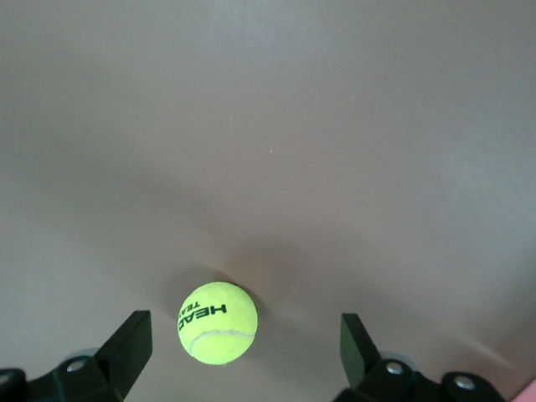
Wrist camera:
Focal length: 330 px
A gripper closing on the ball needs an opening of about 0.064m.
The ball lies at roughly 0.244m from the camera.
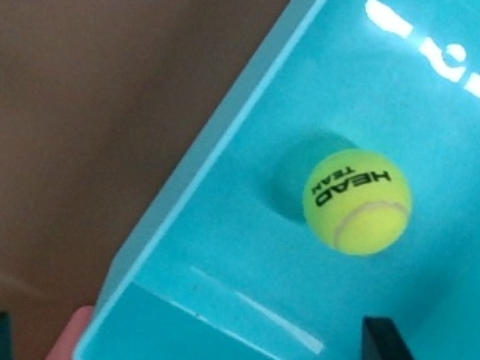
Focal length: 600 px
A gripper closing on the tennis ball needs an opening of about 0.063m.
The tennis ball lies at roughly 0.345m from the camera.
